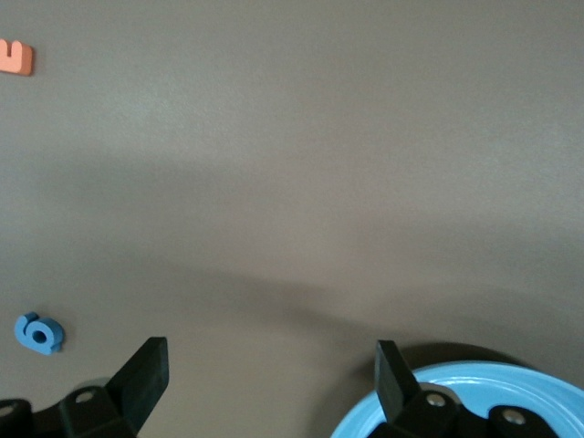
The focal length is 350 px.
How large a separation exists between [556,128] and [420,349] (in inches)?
6.08

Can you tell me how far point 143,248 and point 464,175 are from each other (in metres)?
0.21

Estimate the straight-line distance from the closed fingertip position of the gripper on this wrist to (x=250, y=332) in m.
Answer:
0.08

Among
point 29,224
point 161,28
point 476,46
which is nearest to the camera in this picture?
point 476,46

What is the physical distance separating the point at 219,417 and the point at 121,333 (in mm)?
94

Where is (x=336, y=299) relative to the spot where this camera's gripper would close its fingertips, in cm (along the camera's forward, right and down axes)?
(6.7, 3.7, -1.2)

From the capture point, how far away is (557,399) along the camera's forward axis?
0.673ft

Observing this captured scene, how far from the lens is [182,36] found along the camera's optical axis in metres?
0.23

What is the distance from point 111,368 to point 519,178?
1.008 ft

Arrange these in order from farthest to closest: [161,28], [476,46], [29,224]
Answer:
[29,224] → [161,28] → [476,46]

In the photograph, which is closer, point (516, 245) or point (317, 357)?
point (516, 245)

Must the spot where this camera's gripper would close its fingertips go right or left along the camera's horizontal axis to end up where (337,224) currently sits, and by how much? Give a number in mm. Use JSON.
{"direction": "right", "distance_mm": 37}

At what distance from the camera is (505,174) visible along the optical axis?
0.681 ft

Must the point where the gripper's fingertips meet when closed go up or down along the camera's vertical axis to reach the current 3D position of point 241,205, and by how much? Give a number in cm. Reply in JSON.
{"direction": "up", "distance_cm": 7.3}

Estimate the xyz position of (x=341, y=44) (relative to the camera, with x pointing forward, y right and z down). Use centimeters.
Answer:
(21.2, 2.8, -10.8)

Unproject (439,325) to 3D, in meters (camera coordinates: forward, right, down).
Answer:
(0.224, 0.092, 0.065)

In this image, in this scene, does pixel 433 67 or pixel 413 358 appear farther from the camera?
pixel 413 358

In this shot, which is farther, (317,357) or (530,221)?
(317,357)

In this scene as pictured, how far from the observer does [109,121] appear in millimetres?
239

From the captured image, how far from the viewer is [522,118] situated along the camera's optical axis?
7.97 inches

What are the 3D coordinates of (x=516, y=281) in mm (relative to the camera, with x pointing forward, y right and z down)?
(214, 135, 36)

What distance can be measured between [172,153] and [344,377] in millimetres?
190

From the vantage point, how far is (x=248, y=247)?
23.6cm

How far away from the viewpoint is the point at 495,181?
0.685ft

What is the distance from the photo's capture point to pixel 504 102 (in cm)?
20.3

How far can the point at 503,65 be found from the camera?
0.658 feet

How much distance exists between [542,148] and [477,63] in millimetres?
62
